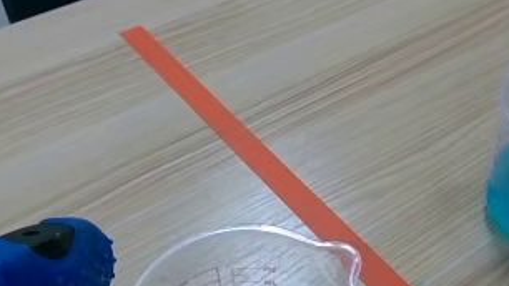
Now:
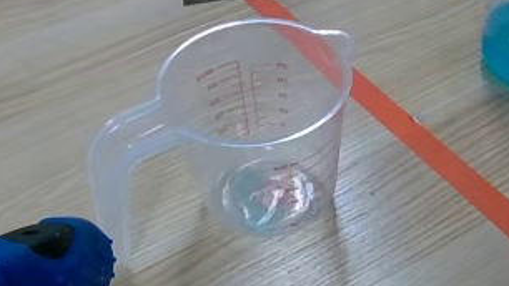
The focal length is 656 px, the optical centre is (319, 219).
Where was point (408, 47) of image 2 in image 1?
[402, 191]
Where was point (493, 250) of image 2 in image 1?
out of view
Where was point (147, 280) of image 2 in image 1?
out of view
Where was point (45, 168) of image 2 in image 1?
out of view
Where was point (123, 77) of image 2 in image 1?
hidden
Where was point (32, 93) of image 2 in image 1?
out of view
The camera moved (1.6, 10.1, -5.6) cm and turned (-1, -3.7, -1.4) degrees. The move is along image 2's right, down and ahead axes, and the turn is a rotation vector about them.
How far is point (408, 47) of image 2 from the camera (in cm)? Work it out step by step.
Match in image 1: (402, 191)
Lens distortion: small
With the camera's turn undone = (402, 191) rotated by (1, 3.7, 1.4) degrees = (446, 182)
Parallax in y = 182 - 47 = 135 px
Pixels from centre = 182 - 219 = -37 px
Depth = (focal length × move down - pixels from centre × move ahead) / parallax = (656 × 10.1 - (-37) × (-5.6)) / 135 = (6625.6 - 207.2) / 135 = 6418.4 / 135 = 47.5 cm
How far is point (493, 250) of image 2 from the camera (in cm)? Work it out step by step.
Match in image 1: out of view, so can't triangulate
Depth ≈ 35.2 cm
